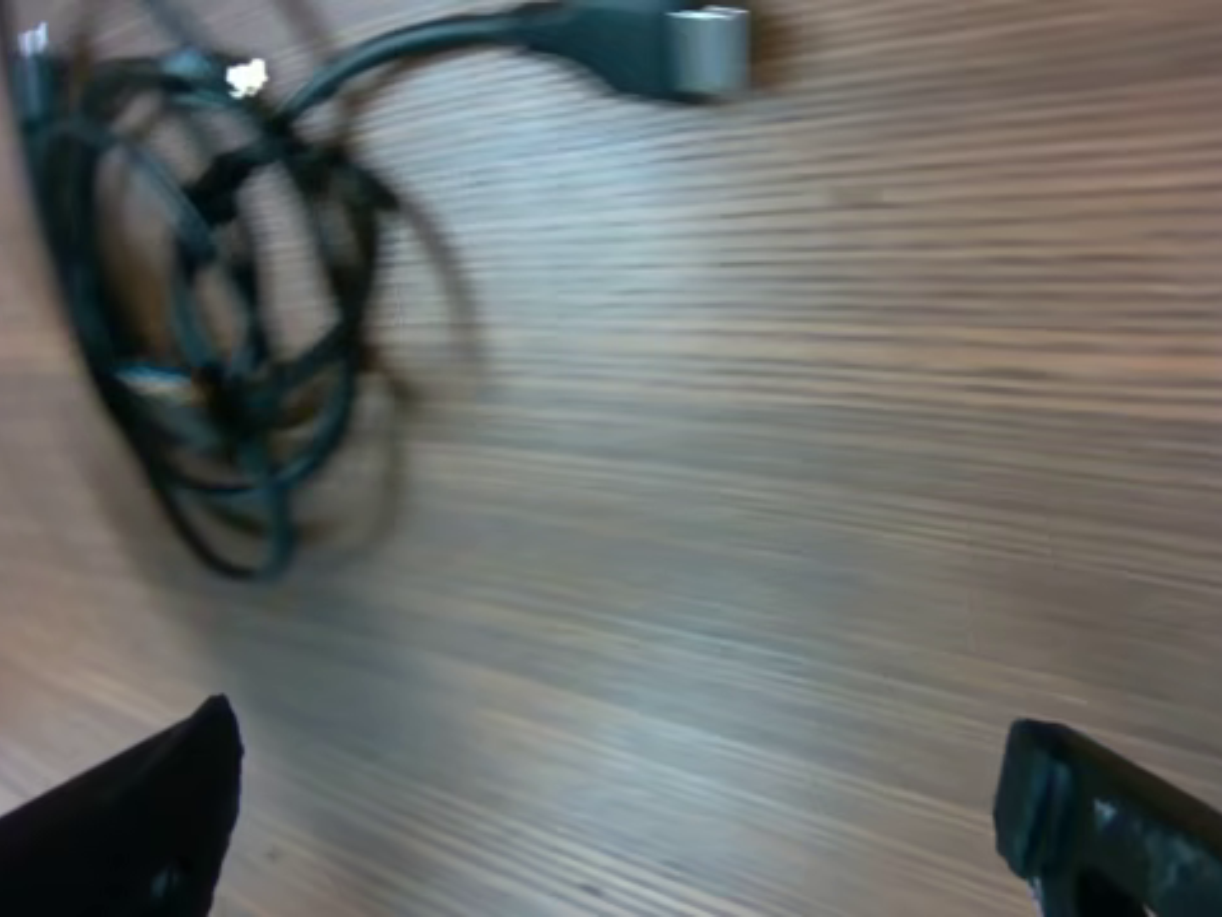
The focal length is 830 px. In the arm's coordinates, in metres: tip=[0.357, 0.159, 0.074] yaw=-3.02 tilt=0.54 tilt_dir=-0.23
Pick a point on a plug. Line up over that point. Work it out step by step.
Plug: pixel (665, 49)
Spot straight below the gripper: (838, 539)
Offset right in the picture: about -0.037 m
Offset up in the picture: about 0.093 m
Picture right, in the arm's axes = (cos(yaw), sin(yaw)) = (cos(-3.02), sin(-3.02)) = (-0.993, -0.121)
Picture up, in the arm's axes = (-sin(yaw), cos(yaw)) = (0.121, -0.993)
Move = offset right * picture right + offset up * picture up = -0.037 * (-0.993, -0.121) + 0.093 * (0.121, -0.993) = (0.048, -0.088) m
Goal = tip + move = (0.357, 0.159) + (0.048, -0.088) = (0.405, 0.071) m
Length of the move = sqrt(0.048^2 + (-0.088)^2) = 0.100 m
Lined up to begin with (within 0.02 m)? 0.100 >= 0.02, so no
